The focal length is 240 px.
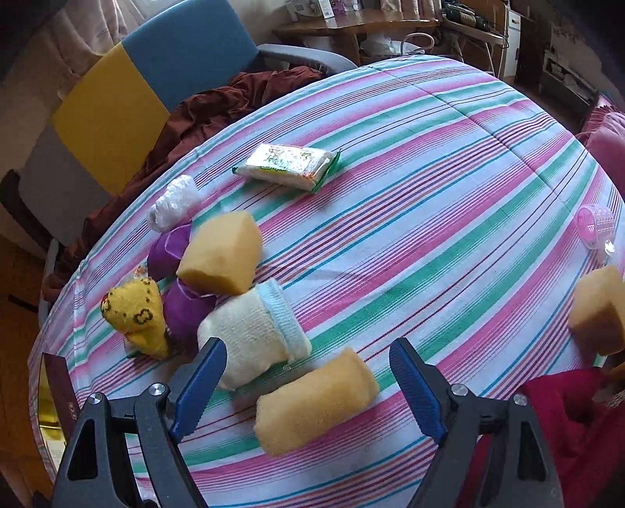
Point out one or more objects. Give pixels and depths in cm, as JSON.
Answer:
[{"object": "yellow roll", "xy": [316, 403], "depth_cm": 10.5}]

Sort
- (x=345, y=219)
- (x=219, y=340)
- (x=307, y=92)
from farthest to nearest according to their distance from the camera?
(x=307, y=92) → (x=345, y=219) → (x=219, y=340)

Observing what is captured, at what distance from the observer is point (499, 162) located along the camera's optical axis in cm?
17.8

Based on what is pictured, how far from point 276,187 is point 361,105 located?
0.17 metres

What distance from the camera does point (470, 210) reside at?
0.17 meters

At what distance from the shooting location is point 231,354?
13.8 centimetres

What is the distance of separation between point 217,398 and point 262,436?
0.291ft

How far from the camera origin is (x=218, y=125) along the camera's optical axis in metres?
0.42

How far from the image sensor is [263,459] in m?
0.14

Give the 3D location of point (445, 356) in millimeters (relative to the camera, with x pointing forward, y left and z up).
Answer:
(136, -94, -56)

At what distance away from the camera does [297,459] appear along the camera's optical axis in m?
0.13

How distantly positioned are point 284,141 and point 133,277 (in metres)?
0.24

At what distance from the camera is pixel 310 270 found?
191mm

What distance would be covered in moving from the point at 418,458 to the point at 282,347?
0.405 ft

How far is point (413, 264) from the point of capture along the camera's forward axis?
0.554 ft

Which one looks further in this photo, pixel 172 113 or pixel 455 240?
pixel 172 113

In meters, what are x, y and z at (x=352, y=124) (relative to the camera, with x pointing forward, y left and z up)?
(0.247, -0.054, 0.179)

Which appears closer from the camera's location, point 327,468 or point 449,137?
point 327,468
